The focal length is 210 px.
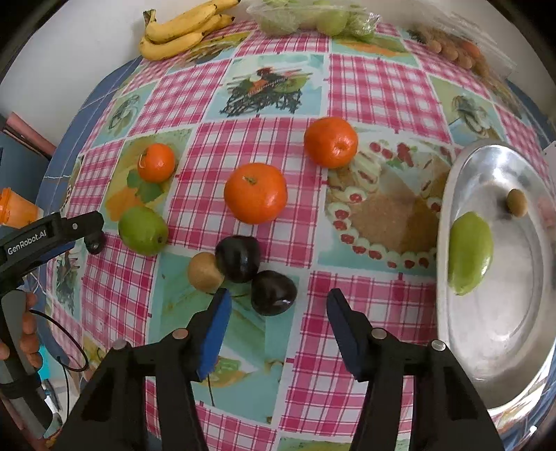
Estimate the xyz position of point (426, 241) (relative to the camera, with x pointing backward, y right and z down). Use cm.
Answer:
(-12.1, 10.4, 0.2)

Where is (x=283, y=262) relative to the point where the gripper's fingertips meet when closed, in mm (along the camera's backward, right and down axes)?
(-7, 3, -21)

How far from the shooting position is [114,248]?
0.166m

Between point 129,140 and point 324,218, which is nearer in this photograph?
point 324,218

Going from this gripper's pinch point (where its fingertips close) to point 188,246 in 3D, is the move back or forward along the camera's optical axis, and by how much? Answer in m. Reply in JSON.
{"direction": "forward", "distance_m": 0.022}

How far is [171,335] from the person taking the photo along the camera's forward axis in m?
0.071

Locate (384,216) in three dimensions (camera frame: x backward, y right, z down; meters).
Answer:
(-0.131, 0.073, -0.015)

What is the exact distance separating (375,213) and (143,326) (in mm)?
201

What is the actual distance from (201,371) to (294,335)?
7.4 centimetres

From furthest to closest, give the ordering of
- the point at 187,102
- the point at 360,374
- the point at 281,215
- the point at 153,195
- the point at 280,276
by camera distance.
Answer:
the point at 187,102
the point at 153,195
the point at 281,215
the point at 280,276
the point at 360,374

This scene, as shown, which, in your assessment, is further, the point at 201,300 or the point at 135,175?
the point at 135,175

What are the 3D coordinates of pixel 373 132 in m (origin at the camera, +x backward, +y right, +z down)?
(-0.145, 0.079, -0.087)

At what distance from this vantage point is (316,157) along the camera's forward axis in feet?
0.418

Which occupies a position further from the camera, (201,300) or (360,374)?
(201,300)

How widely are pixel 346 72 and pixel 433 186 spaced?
0.147m

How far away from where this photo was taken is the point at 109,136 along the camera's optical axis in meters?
0.218

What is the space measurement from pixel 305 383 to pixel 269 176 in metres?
0.132

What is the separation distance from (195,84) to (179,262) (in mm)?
218

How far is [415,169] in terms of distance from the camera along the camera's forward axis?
0.435ft

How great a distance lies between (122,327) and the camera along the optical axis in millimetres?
146

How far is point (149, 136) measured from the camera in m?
0.192

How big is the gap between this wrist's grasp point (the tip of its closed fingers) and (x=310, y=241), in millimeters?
41

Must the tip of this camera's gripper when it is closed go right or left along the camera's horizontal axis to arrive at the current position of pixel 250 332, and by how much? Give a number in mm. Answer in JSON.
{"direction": "left", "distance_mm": 19}

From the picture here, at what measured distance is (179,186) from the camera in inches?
6.51

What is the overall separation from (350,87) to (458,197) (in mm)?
139

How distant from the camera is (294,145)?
15.4cm

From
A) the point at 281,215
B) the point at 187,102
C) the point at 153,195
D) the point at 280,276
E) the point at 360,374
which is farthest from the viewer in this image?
the point at 187,102
